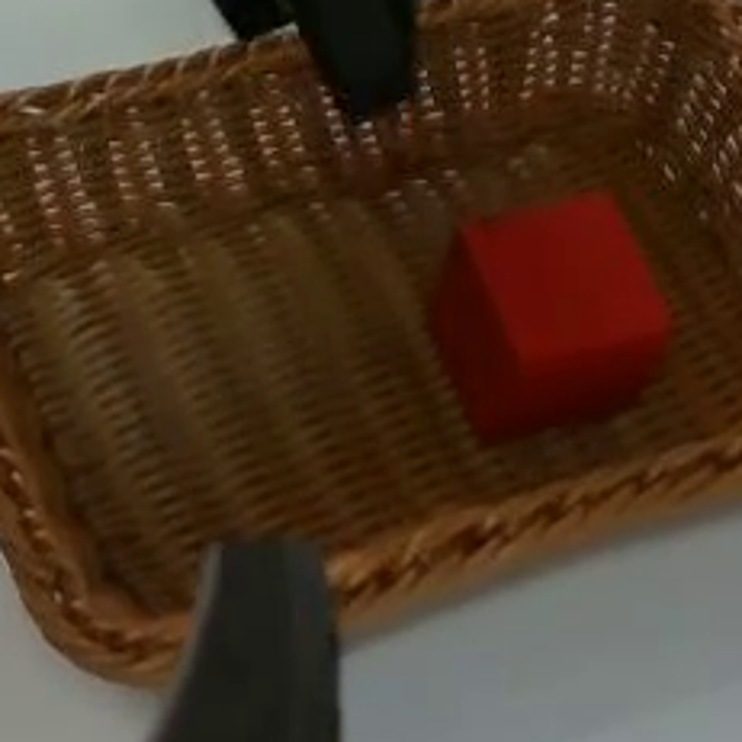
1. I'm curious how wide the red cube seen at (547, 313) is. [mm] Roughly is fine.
70 mm
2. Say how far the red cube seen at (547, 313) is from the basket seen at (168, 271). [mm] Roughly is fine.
128 mm
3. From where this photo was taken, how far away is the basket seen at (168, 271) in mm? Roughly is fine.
631 mm
